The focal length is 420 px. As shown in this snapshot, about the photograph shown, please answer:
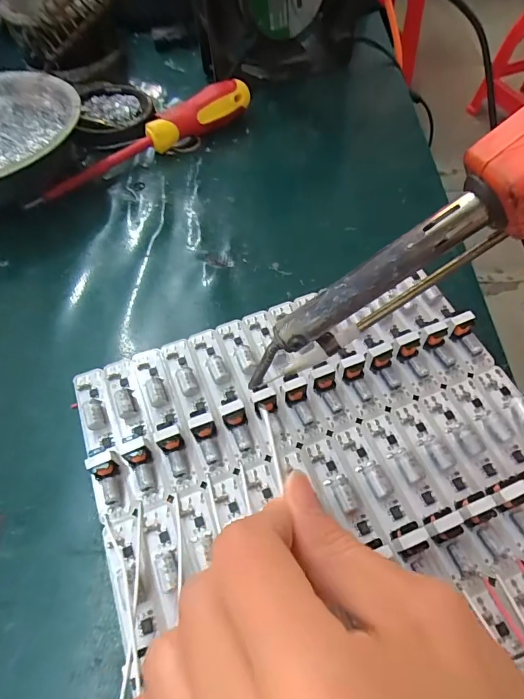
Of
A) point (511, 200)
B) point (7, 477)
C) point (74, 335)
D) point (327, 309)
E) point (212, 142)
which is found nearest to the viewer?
point (511, 200)

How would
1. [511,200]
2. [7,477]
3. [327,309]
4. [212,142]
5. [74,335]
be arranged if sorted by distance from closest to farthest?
[511,200] < [327,309] < [7,477] < [74,335] < [212,142]

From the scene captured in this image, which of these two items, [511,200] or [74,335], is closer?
[511,200]

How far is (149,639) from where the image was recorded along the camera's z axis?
155 mm

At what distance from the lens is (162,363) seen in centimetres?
21.5

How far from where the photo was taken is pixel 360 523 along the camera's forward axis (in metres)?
0.17

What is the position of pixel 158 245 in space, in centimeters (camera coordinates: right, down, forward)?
(-6.4, -6.4, 26.1)

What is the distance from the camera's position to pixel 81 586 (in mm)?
167

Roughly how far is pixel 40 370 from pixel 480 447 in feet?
0.69

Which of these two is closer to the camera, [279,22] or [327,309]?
[327,309]

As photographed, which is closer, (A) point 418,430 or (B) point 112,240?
(A) point 418,430

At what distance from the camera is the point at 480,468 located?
0.18 meters

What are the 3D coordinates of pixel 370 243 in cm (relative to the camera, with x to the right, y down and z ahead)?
(6.5, -6.4, 25.6)

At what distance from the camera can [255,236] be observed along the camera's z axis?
264 millimetres

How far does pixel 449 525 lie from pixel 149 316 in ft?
0.57

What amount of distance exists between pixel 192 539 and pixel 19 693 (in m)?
0.08

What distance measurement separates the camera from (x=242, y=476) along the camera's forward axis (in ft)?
0.60

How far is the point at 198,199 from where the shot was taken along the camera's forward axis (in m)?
0.28

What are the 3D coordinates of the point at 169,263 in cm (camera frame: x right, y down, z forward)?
(-5.5, -5.1, 25.2)

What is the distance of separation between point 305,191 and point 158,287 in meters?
0.13

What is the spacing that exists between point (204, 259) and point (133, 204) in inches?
2.80

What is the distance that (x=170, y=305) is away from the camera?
0.775ft

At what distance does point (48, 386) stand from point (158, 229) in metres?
0.12
